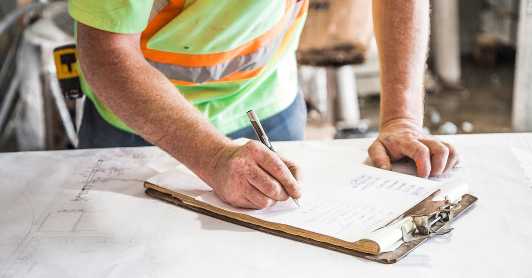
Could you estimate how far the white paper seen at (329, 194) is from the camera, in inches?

The camera is 32 in from the white paper seen at (329, 194).

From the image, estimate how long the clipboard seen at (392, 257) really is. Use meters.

I make the clipboard seen at (392, 257) about 0.29 m.

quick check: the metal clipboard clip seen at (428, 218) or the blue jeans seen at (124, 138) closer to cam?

The metal clipboard clip, by the look of it.

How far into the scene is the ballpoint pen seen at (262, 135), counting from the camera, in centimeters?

About 83 cm from the camera.

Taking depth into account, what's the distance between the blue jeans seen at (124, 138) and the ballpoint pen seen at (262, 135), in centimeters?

Approximately 30 cm.

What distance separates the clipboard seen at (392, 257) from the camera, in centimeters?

Roughly 70 cm.

